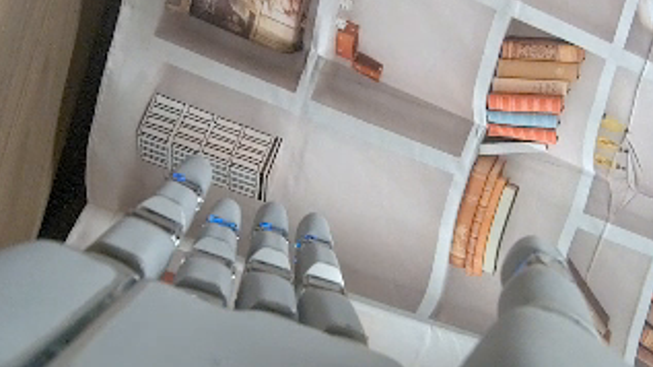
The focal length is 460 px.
What is the Euclidean distance between point (52, 40) and point (592, 73), in cm? Round it.
Answer: approximately 59 cm
what depth is point (93, 137) at
Answer in cm. Round it.
Answer: approximately 46 cm
Is point (3, 205) out past 17 cm from the camera?
Answer: yep
